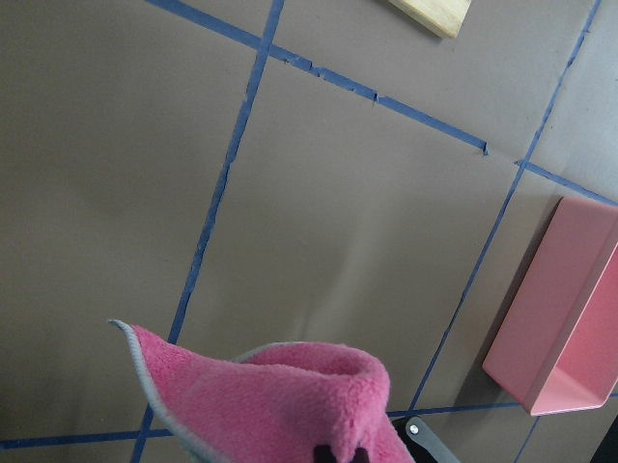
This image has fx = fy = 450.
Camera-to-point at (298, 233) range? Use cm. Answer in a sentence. I'd say 46.0 centimeters.
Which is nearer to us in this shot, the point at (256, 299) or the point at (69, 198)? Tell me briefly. The point at (69, 198), by the look of it.
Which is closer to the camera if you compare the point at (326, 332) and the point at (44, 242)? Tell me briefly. The point at (44, 242), it seems.
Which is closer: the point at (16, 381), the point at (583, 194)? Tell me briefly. The point at (16, 381), it seems.
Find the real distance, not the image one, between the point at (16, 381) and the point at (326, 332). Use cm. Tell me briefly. Just about 30.8 centimeters.
